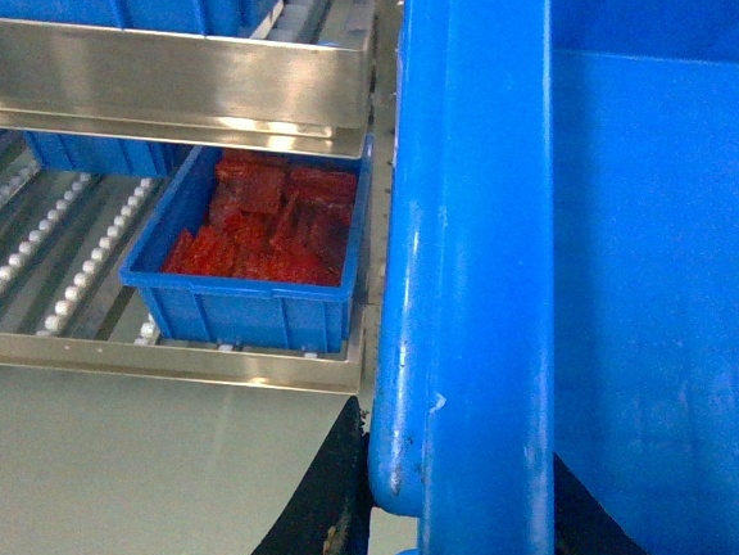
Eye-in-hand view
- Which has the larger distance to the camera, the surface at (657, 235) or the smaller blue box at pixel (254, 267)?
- The smaller blue box at pixel (254, 267)
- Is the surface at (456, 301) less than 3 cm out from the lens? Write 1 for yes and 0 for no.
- 0
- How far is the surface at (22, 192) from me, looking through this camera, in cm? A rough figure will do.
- 126 cm
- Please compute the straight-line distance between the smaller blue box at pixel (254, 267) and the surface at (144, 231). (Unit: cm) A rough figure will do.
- 19 cm
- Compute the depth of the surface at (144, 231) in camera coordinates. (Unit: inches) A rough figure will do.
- 35 in
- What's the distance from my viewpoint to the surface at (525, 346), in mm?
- 66 mm
